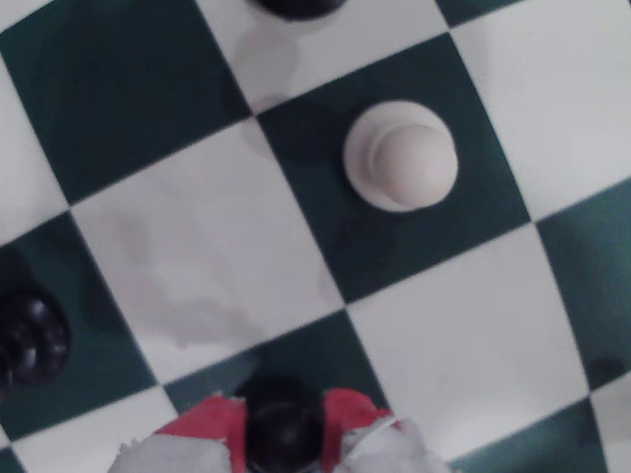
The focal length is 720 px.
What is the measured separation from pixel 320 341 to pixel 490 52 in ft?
0.20

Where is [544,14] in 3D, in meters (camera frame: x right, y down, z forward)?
(0.042, -0.040, 0.117)

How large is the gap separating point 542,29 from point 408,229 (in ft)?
0.15

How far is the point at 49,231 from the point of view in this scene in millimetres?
125

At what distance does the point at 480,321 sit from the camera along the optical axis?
128mm

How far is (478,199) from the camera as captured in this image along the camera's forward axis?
0.406 feet

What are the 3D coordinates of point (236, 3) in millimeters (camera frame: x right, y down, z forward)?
(-13, -40, 118)

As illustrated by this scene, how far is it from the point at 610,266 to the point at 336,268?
2.09 inches

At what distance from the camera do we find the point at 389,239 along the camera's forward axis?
0.410 ft

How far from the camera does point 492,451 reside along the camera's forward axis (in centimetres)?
13.2

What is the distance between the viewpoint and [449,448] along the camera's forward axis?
0.434ft

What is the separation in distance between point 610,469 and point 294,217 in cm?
8.6

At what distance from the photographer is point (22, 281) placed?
12.7cm

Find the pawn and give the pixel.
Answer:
(283, 431)

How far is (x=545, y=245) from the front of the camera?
0.410ft
